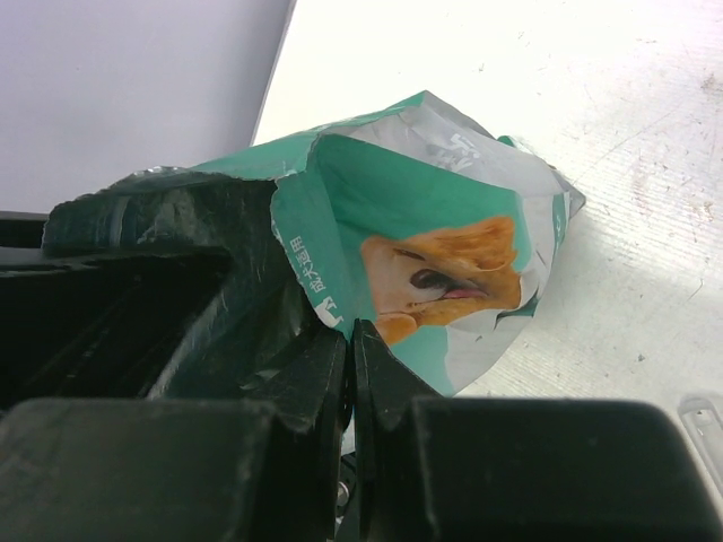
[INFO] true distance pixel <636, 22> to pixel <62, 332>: 46.3 centimetres
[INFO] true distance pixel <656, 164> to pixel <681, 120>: 3.7 centimetres
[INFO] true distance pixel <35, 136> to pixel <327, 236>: 49.1 centimetres
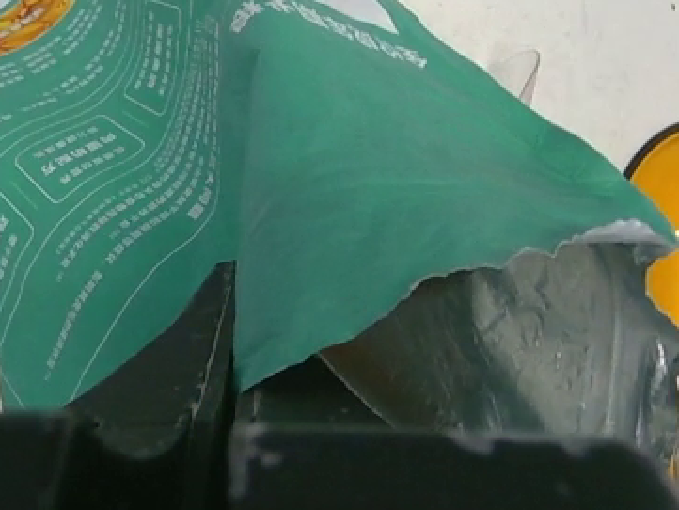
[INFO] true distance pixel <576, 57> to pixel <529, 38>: 4.8 centimetres
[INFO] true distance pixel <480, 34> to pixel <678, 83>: 20.4 centimetres
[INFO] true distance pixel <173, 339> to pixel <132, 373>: 1.3 centimetres
